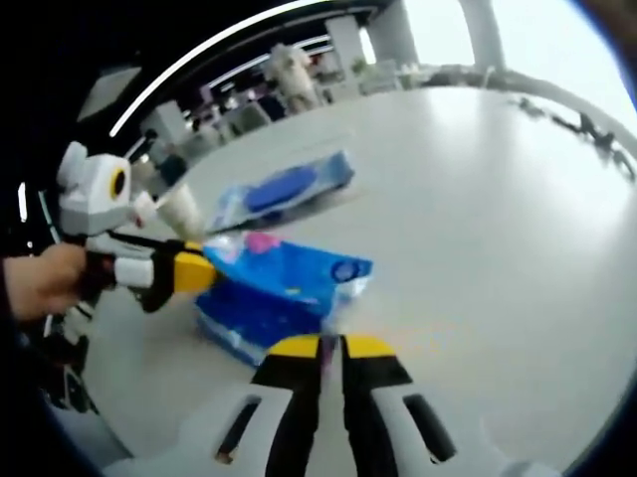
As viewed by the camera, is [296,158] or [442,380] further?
[296,158]

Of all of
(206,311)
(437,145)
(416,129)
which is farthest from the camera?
(416,129)

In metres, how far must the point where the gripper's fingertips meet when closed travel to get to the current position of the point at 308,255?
0.064

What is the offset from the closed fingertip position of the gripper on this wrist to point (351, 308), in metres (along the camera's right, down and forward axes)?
(0.005, -0.008, 0.016)

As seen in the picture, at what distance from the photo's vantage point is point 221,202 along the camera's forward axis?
0.293m

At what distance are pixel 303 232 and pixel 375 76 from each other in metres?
3.143

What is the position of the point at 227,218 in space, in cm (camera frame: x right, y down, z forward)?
(-14.5, -3.4, 27.8)

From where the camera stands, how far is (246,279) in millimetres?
147

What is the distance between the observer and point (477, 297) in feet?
0.381

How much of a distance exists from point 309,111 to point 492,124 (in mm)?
754

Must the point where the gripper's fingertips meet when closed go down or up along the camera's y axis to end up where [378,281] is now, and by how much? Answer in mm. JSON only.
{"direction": "up", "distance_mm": 26}

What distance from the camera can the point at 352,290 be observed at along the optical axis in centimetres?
14.2

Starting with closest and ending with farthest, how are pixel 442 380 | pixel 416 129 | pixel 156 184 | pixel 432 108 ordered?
1. pixel 442 380
2. pixel 416 129
3. pixel 432 108
4. pixel 156 184

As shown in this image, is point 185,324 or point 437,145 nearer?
point 185,324

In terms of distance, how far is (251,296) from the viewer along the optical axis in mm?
139

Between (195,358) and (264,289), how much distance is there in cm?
10.7

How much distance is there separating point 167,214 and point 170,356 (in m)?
0.200

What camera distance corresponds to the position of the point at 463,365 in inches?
3.57

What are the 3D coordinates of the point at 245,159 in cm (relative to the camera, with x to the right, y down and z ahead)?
(-22.9, -22.7, 52.1)

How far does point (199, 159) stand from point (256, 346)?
2996 millimetres

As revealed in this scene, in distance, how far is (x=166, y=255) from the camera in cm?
12.5

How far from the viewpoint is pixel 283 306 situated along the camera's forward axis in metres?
0.125

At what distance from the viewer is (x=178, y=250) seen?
0.145m

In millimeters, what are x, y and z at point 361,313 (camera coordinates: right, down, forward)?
(23, 49, 139)

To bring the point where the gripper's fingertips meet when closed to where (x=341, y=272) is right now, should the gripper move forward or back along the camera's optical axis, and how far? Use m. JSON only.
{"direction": "forward", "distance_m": 0.019}

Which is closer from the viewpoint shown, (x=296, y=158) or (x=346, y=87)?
(x=296, y=158)

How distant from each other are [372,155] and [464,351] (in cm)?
28.9
